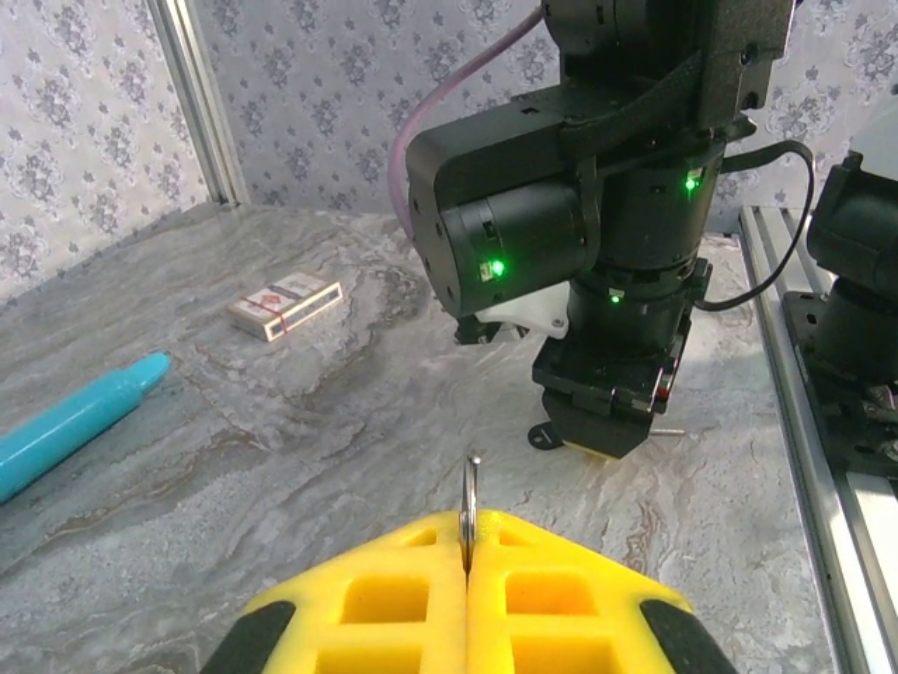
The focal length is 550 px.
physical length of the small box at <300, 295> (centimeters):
9.0
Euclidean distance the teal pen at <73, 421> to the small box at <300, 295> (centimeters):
20.1
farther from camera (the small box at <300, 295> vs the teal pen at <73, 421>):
small box
